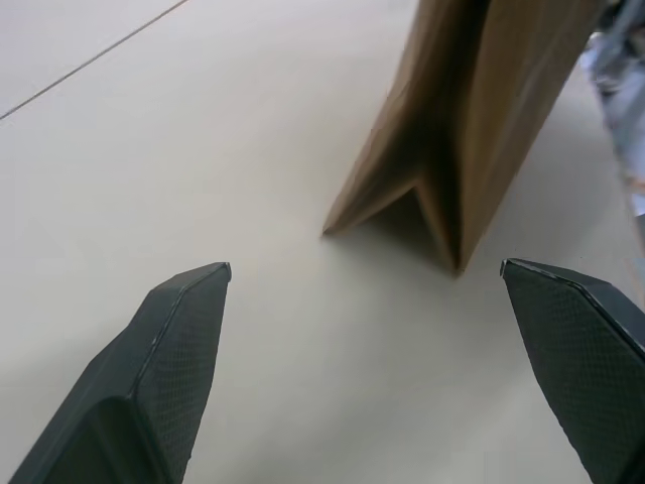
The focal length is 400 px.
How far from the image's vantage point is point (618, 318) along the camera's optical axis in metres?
0.065

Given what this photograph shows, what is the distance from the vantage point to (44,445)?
2.05 inches

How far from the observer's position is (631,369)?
0.060 metres

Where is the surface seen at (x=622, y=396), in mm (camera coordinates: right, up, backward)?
(48, -24, -62)

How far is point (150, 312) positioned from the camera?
69 millimetres

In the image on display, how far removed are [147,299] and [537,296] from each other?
3.18 inches

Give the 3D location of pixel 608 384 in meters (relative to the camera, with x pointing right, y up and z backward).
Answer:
(0.048, -0.023, -0.065)

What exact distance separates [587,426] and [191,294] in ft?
0.249

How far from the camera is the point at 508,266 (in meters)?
0.101

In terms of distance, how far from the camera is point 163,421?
6.3 centimetres

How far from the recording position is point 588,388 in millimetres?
70

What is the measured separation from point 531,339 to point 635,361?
1.22 inches

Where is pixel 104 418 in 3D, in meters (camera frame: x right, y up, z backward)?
(-0.030, -0.024, -0.056)

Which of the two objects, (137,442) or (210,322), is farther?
(210,322)

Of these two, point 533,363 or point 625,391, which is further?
point 533,363

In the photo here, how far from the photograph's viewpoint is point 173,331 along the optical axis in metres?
0.068

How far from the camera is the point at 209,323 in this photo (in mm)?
85

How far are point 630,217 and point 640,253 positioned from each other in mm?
30
